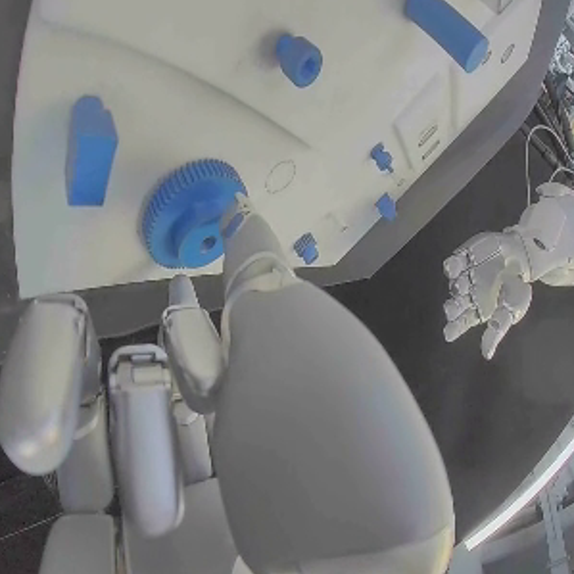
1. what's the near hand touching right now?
the large blue gear
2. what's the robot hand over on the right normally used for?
grasping and handling objects
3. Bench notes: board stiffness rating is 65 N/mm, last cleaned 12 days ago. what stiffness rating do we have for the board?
The board's stiffness rating is 65 N/mm.
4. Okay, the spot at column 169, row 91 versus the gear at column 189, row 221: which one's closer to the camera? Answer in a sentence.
I'd say the spot at column 169, row 91.
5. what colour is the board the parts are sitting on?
The board is white.
